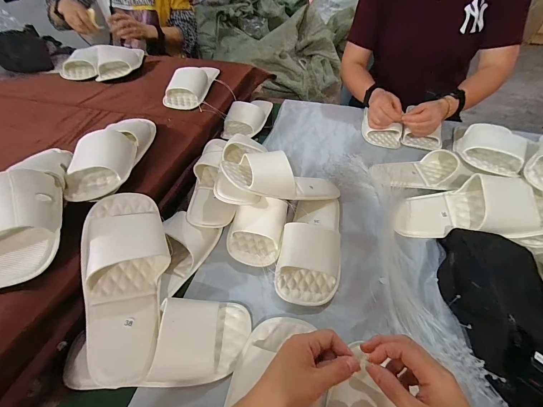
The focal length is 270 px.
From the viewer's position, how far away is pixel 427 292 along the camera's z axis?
0.43m

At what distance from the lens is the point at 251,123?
706mm

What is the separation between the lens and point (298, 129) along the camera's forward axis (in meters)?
0.77

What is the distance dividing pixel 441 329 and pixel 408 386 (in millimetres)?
114

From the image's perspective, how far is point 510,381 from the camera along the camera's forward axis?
332 millimetres

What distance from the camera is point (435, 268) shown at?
0.46 m

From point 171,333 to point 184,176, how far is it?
32.8 cm

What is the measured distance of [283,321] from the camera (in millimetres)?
392

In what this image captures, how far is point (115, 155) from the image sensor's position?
0.43 meters

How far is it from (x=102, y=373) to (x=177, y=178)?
13.60 inches

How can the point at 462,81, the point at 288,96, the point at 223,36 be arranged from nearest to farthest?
the point at 462,81 < the point at 288,96 < the point at 223,36

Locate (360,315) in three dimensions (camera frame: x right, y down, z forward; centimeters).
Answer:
(13.3, 16.8, 40.4)

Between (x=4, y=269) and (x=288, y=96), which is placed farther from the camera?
(x=288, y=96)

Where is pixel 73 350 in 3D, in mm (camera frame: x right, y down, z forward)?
(-266, 198, 363)

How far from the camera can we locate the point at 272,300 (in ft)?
1.41

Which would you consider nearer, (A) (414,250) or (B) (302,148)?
(A) (414,250)

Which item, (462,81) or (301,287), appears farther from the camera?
(462,81)

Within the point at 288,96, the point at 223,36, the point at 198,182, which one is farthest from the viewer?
the point at 223,36

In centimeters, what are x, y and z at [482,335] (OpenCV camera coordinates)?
(28.6, 17.9, 36.6)

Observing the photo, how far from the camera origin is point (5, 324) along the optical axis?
317mm

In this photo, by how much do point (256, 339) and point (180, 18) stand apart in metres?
1.23

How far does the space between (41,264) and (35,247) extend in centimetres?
2.6

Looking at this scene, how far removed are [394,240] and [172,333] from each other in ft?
1.28
